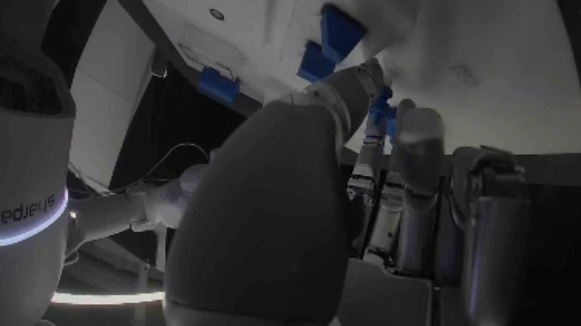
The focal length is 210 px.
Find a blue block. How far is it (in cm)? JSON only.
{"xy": [340, 33], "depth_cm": 9.3}
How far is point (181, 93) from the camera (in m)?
1.426
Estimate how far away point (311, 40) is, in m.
0.127
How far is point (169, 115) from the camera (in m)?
1.458
